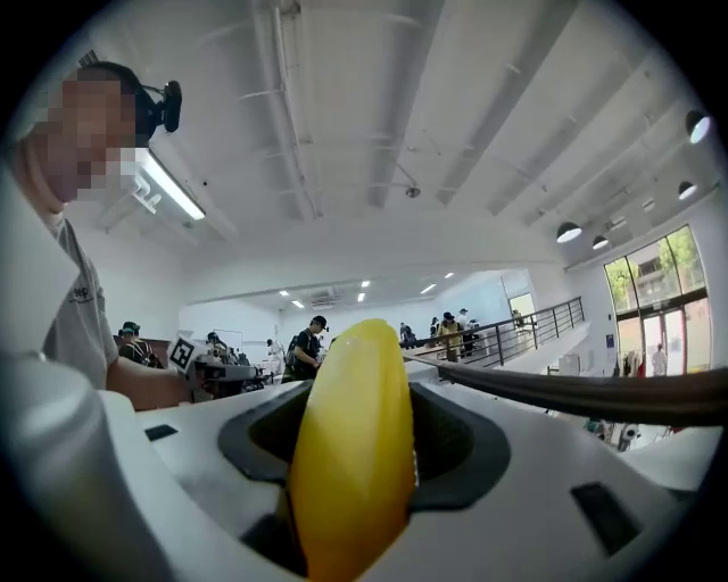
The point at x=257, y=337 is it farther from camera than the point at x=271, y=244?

yep

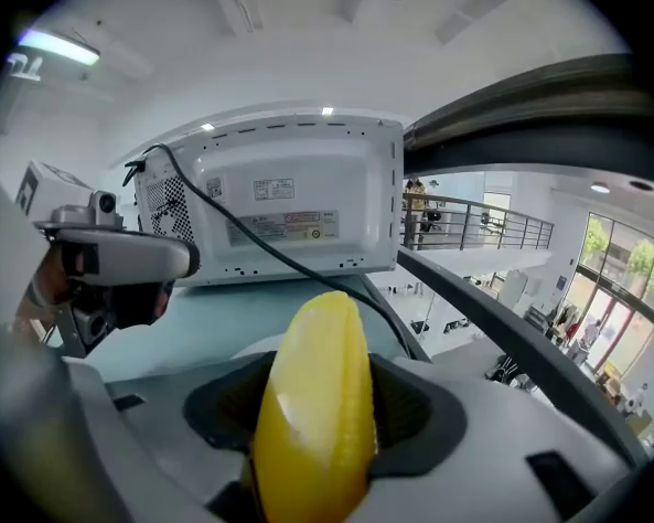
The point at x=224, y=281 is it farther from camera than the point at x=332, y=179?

yep

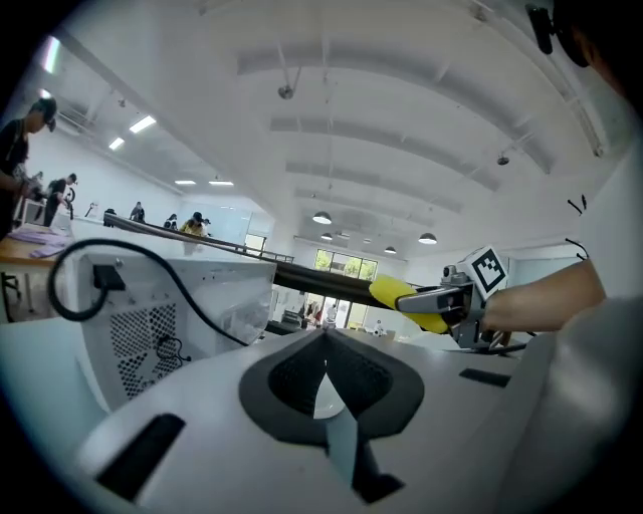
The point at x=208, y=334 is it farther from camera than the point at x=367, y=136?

nope

